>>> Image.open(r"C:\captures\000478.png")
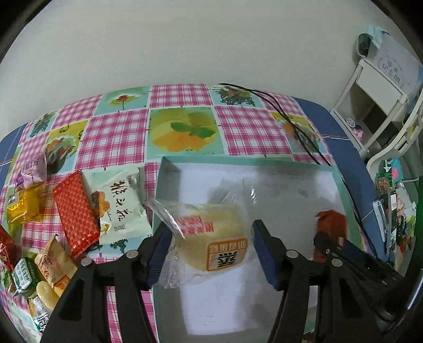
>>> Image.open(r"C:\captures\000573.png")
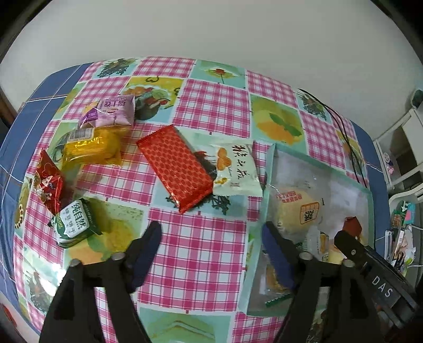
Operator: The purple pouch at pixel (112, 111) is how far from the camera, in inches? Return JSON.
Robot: {"value_in": 7.3}
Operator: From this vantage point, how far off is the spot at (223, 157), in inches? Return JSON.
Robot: {"value_in": 7.9}
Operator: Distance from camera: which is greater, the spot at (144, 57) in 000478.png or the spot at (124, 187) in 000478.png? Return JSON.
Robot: {"value": "spot at (144, 57) in 000478.png"}
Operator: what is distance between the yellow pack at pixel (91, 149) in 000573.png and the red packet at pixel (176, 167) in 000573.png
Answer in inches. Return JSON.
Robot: {"value_in": 4.5}
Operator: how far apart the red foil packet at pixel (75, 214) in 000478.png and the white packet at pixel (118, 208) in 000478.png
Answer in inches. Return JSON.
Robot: {"value_in": 2.8}
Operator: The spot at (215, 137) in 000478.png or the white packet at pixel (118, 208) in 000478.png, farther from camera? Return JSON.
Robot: {"value": "spot at (215, 137) in 000478.png"}
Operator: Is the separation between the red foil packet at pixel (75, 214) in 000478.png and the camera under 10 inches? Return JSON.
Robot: {"value": true}
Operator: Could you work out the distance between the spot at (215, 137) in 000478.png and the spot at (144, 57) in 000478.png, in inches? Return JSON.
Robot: {"value_in": 9.4}
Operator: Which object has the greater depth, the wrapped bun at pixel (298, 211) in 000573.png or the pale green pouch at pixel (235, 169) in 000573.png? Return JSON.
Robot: {"value": "pale green pouch"}
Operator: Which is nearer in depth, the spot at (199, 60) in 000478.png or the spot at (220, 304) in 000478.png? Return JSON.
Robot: {"value": "spot at (220, 304) in 000478.png"}
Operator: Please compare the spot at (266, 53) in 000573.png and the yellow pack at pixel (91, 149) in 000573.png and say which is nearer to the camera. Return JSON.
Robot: {"value": "yellow pack at pixel (91, 149) in 000573.png"}
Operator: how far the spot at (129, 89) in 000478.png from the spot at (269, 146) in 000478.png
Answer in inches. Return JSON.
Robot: {"value_in": 12.5}
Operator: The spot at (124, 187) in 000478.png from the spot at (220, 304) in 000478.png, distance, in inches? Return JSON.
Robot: {"value_in": 6.7}
